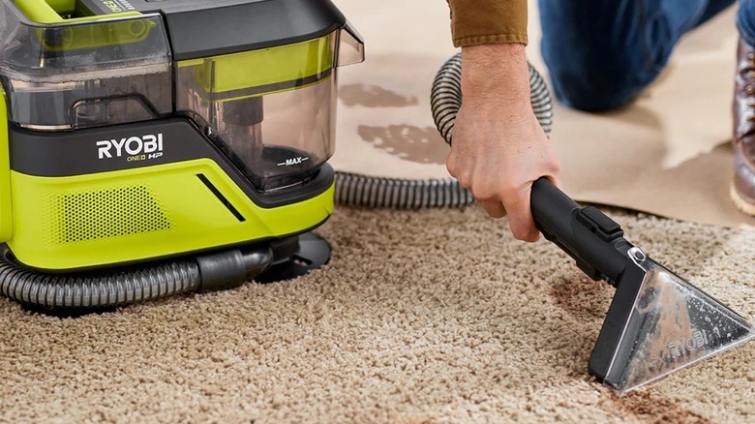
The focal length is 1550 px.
Q1. How much distance lies between the vent grille at (x=106, y=214) and the black handle at (x=580, y=232), point to point?
A1. About 0.42 m

Q2. the depth at the vent grille at (x=106, y=214)?
A2. About 1.39 m

Q3. please estimate depth for the black handle at (x=580, y=232)
A3. About 1.34 m

Q4. If you stretched a string from the spot at pixel (x=246, y=16) straight to the yellow-green plastic housing at (x=142, y=217), how long would it be?
A4. About 0.20 m

